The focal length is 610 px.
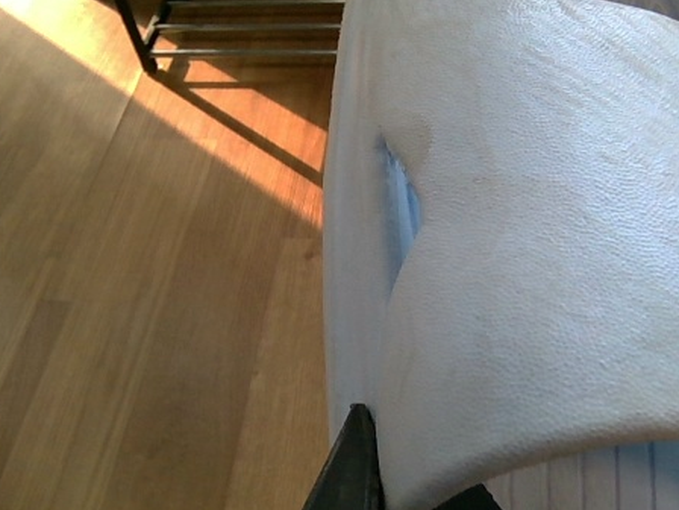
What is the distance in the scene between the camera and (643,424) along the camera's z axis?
2.32 inches

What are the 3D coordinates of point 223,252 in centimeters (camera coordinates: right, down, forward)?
(-12.7, -0.2, 66.6)

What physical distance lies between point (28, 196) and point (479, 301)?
30.14 inches

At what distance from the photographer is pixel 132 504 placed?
522 millimetres

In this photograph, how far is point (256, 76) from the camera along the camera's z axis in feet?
2.65

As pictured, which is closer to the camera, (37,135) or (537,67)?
(537,67)

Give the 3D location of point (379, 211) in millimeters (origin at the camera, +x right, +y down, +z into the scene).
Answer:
(7, -7, 104)

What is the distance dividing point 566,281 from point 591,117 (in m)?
0.03

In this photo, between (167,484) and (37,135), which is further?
(37,135)

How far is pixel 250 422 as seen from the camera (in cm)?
55.6

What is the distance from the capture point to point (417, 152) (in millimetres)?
88

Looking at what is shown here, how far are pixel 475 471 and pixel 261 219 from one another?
2.079 feet

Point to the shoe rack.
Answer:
(253, 11)

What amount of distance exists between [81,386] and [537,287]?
23.98 inches

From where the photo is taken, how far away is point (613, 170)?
0.08 m

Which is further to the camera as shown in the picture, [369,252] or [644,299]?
[369,252]

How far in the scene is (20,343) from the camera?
2.039ft

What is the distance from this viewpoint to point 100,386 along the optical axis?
0.59 metres
